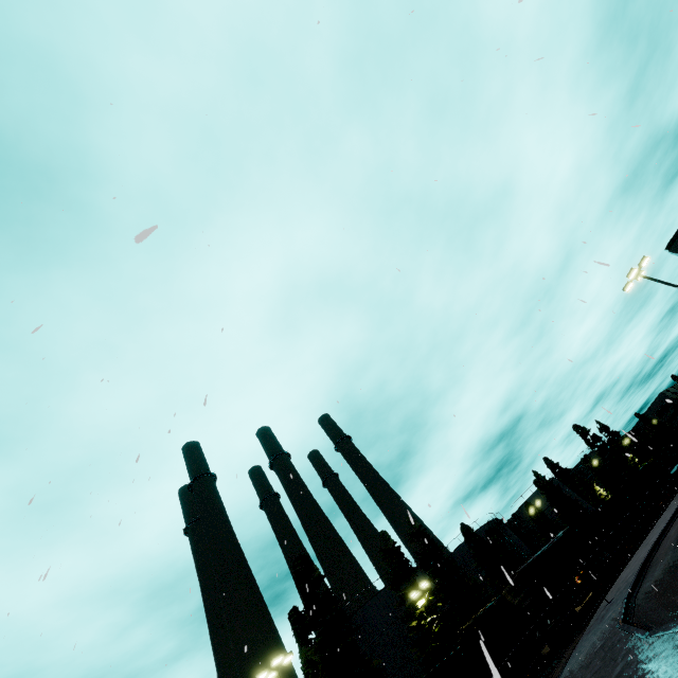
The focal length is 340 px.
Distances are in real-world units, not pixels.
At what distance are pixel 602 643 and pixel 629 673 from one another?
28.2 ft

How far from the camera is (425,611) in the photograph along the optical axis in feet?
106

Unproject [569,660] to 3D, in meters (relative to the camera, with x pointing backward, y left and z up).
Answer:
(-20.53, -13.95, -19.47)

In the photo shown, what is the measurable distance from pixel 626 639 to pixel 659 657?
5775 mm

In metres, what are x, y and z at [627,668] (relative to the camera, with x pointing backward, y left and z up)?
(-10.90, -9.28, -10.61)

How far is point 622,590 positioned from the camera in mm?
23109

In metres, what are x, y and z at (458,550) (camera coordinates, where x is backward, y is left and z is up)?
(-50.91, -17.90, -31.74)

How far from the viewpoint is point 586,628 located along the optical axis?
25.1 metres

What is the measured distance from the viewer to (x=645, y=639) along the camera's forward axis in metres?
11.6

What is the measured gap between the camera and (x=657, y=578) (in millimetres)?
18906

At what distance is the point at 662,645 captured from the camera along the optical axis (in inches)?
389

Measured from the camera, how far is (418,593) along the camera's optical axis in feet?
111

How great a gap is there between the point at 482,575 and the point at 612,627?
3670 centimetres

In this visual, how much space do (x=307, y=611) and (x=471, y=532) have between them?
84.4 ft

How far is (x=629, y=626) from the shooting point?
14.5 m

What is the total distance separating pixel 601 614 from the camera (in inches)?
906
